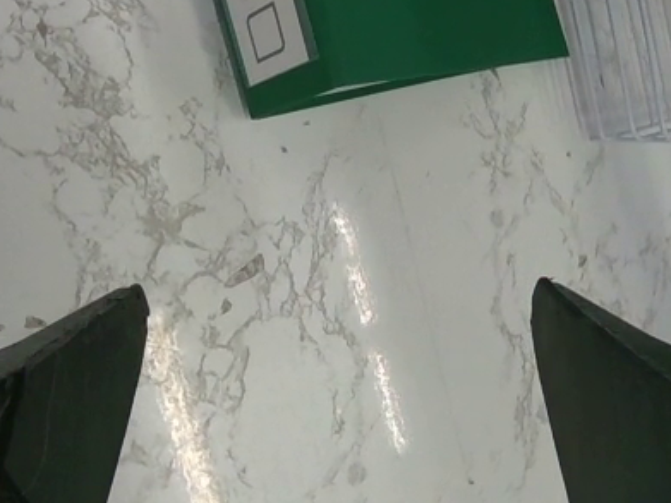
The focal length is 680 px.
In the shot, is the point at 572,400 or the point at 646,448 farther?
the point at 572,400

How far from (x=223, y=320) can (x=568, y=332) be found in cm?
25.1

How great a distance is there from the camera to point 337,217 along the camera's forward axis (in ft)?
1.290

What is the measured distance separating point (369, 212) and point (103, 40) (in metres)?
0.176

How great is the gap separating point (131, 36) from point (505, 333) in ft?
0.998

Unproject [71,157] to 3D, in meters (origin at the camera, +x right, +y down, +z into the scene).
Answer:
(-0.123, -0.044, 0.313)

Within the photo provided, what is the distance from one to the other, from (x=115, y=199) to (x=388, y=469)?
0.222 meters

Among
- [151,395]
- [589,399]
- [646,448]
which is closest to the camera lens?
[646,448]

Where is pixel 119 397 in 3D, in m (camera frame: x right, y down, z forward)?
(-0.042, 0.028, 0.133)

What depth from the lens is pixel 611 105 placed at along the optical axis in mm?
546

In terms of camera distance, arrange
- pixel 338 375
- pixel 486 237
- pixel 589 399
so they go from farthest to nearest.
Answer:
pixel 486 237 > pixel 338 375 > pixel 589 399

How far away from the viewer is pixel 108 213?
1.054ft

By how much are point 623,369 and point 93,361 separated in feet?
0.286

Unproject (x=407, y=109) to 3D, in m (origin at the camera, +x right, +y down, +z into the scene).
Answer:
(0.046, -0.091, 0.426)

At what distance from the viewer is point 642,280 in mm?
558

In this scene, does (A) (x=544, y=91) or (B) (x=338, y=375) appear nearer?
(B) (x=338, y=375)

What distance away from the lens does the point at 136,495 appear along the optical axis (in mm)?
324

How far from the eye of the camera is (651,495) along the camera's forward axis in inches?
3.60

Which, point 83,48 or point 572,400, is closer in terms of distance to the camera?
point 572,400

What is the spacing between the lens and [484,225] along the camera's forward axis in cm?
45.9

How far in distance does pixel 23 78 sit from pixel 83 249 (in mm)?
83

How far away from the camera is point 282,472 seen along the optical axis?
0.366 meters

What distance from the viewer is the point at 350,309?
395mm
